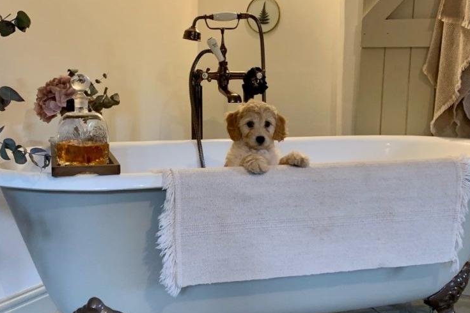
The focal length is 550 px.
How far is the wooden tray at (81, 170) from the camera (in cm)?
142.8
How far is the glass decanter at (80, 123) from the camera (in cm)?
155.9
